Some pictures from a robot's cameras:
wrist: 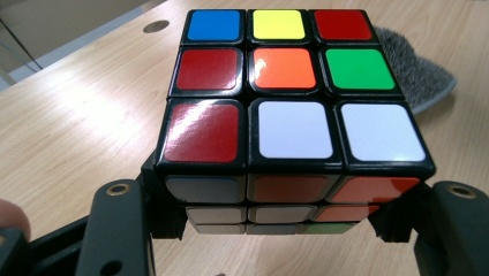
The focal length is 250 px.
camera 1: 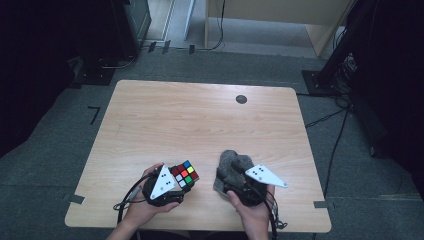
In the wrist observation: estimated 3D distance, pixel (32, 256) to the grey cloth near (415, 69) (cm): 26.9
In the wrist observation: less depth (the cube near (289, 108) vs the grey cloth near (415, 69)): cube
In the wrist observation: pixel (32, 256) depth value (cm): 6.1
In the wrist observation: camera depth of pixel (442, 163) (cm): 18.3
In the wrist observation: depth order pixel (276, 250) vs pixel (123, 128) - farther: pixel (123, 128)
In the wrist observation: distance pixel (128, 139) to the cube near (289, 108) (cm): 23.2
